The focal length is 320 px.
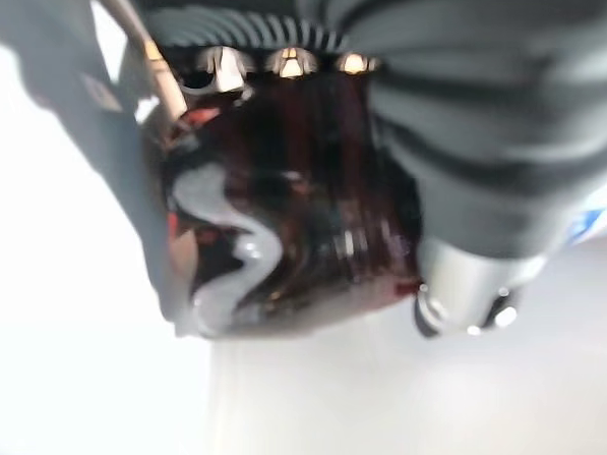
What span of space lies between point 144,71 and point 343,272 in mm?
94

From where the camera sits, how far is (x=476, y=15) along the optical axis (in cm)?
4.2

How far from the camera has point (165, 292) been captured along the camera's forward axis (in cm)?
11.9

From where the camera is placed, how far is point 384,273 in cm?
10.8

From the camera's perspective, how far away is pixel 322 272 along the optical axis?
12.0 cm

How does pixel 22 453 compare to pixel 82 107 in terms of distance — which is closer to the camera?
pixel 22 453

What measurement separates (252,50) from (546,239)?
0.251 feet

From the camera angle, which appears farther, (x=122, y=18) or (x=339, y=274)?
(x=339, y=274)

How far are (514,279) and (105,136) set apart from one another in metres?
0.126

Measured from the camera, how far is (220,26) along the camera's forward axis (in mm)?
69

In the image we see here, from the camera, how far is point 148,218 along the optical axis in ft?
0.403

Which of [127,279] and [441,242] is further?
[127,279]

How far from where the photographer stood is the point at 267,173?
0.329 ft

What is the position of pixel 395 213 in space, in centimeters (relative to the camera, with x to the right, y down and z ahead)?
(3.0, -0.5, 10.6)

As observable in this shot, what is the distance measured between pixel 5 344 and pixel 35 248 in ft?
0.073

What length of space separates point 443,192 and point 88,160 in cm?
10.1

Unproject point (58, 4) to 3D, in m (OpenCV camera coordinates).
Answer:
(-0.053, -0.048, 0.071)

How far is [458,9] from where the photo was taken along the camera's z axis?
0.140ft

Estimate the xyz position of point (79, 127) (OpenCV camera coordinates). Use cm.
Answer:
(-6.7, -3.0, 9.7)

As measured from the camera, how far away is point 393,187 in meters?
0.108
